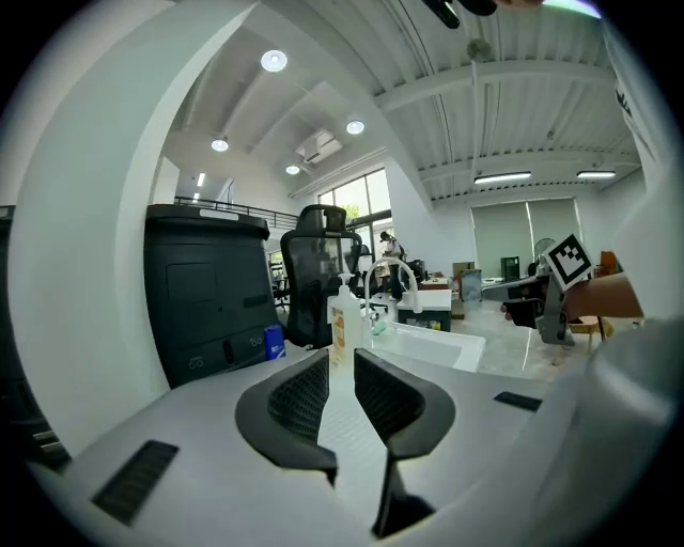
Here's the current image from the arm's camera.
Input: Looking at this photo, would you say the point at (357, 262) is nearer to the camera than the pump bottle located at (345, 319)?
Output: Nope
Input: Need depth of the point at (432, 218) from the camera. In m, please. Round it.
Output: ~4.48m
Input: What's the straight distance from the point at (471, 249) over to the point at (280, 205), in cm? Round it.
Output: ~715cm
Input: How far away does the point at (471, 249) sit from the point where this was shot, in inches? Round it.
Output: ~156in
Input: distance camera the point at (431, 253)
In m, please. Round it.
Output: ~4.57m
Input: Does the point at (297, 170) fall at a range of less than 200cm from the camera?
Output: Nope
